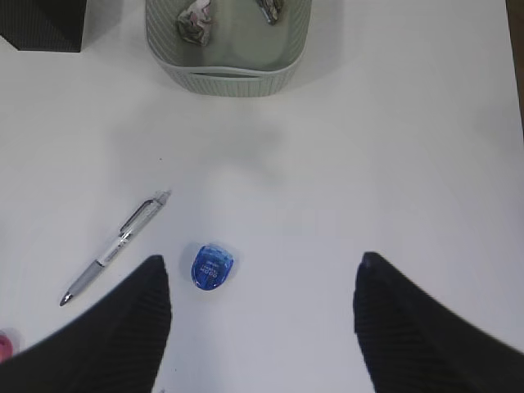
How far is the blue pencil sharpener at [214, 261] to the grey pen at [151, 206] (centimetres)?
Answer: 9 centimetres
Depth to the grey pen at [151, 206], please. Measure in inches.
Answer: 16 inches
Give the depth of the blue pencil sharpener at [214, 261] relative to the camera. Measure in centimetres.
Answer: 40 centimetres
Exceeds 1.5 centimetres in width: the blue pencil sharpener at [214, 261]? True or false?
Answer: true
